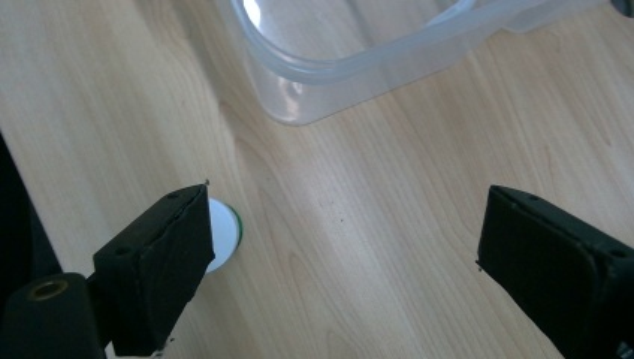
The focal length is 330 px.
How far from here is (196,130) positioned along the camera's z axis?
227mm

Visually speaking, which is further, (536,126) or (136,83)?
(536,126)

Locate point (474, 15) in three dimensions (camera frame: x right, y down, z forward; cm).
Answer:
(7.8, -8.0, 15.9)

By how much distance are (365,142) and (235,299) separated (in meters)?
0.144

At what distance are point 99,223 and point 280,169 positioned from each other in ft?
0.406

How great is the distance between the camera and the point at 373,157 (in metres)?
0.243

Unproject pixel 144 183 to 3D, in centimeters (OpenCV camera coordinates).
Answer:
(-11.6, 0.3, 21.9)

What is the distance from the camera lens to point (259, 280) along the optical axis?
222 millimetres

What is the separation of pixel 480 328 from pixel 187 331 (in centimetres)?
21.0

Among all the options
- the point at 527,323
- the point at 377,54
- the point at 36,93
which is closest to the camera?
the point at 377,54

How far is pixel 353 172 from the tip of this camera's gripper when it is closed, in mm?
129

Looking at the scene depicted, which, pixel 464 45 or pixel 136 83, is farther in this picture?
pixel 464 45

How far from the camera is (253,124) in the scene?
0.234m

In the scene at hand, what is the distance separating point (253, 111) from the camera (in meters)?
0.235

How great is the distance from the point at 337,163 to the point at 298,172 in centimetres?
2.9

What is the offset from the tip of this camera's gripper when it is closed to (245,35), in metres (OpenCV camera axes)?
(-0.039, -0.069, 0.027)

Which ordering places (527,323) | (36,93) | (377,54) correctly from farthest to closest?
(527,323), (36,93), (377,54)

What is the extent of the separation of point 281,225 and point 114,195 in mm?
113

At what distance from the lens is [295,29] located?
24.7cm

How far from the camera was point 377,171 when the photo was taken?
0.243m

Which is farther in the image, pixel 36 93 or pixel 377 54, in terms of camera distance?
pixel 36 93

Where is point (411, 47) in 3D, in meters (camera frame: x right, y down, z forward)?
(0.046, -0.063, 0.155)

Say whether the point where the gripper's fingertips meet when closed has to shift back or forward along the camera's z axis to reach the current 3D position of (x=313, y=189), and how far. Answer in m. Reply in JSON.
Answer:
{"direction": "forward", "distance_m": 0.122}

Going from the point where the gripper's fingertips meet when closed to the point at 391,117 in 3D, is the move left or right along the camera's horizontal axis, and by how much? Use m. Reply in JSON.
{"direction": "right", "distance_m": 0.048}

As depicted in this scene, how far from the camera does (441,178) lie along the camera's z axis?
9.82 inches

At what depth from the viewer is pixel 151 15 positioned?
0.233 metres
